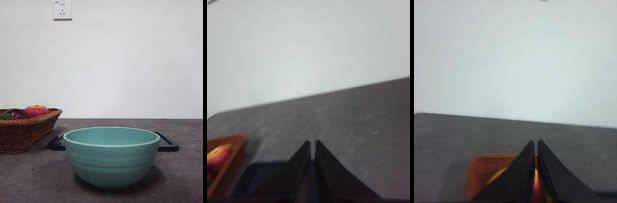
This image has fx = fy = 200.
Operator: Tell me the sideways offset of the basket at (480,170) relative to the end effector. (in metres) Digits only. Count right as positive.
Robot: -0.140
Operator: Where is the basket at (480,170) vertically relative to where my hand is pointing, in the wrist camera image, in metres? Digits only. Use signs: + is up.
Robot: -0.272
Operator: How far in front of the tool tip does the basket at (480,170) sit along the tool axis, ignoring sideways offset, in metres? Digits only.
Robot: 0.296
